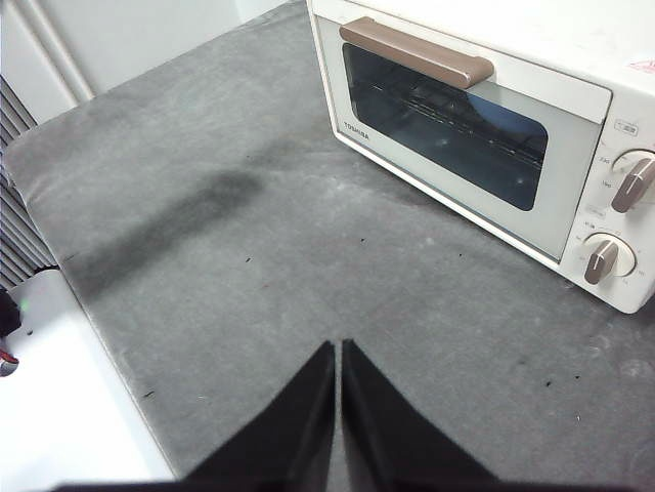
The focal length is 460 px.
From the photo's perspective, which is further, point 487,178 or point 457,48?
point 487,178

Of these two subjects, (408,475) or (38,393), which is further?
(38,393)

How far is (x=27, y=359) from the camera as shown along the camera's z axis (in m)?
0.445

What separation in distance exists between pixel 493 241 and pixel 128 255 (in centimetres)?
39.1

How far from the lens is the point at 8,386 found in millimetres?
427

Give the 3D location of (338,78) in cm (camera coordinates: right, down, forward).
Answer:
(0.3, -17.0, 47.4)

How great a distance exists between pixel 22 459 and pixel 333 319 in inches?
11.13

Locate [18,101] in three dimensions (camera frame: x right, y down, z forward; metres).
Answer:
(-0.900, -0.405, 1.313)

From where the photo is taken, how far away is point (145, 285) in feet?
1.589

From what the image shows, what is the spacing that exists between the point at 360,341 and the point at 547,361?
0.150 metres

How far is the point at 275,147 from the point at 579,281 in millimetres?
392

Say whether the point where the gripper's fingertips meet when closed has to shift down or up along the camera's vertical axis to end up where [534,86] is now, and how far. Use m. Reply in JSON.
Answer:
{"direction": "up", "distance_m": 0.131}

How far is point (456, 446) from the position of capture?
0.073 meters

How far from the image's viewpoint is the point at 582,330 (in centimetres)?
37.9

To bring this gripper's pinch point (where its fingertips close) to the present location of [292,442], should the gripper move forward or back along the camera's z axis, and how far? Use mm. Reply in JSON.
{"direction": "back", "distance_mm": 48}

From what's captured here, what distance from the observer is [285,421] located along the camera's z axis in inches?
3.21

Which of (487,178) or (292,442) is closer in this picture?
(292,442)

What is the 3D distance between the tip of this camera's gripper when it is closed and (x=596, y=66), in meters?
0.245

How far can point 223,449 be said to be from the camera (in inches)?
2.93

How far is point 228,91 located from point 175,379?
1.529 ft

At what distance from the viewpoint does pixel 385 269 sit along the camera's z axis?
1.477ft

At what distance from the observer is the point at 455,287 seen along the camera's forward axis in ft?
1.392

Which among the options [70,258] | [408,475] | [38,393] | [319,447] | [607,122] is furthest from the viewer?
[70,258]

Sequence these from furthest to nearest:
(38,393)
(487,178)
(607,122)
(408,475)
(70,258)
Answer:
(70,258) > (38,393) > (487,178) > (607,122) > (408,475)

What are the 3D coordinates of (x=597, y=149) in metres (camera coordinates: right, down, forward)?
(0.163, -0.060, 0.290)

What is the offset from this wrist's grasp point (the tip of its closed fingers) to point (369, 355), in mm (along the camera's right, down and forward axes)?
(28, 65, 272)

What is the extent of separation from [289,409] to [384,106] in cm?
39.9
